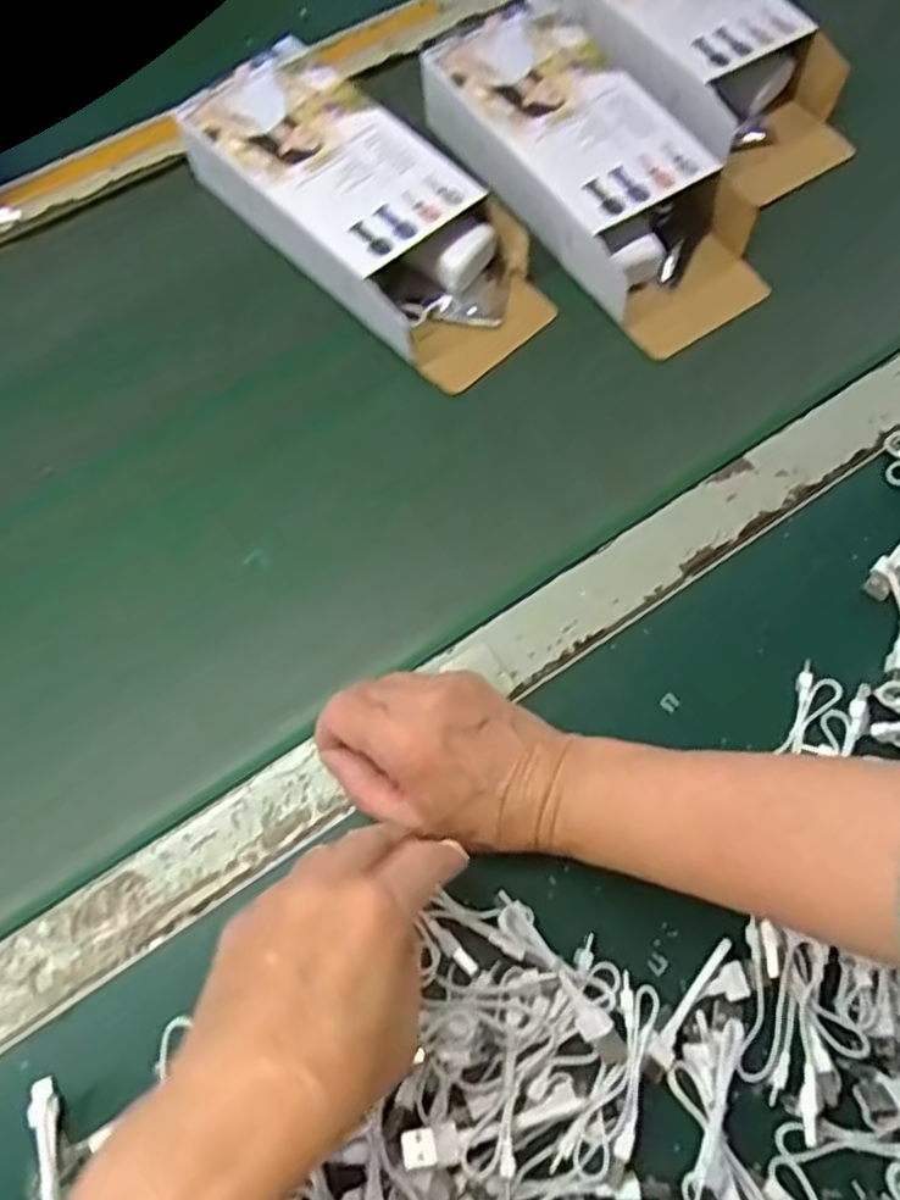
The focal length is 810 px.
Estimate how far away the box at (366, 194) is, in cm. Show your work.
Opposite edges: (222, 81), (525, 343)
True span ≈ 25.1 cm
Span in pixels = √((525 − 222)² + (343 − 81)²) = 401 px
Depth = focal length × true span ÷ span in pixels = 810 × 25.1 ÷ 401 = 50.7 cm
